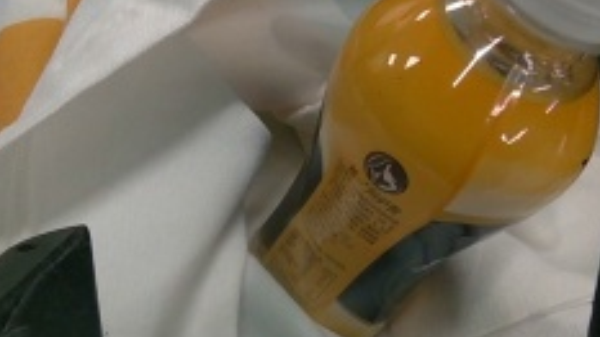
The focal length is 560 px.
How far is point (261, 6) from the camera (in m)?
0.204
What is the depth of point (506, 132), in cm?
10.4
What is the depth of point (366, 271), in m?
0.154
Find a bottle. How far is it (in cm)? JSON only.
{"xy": [454, 145], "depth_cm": 10.6}
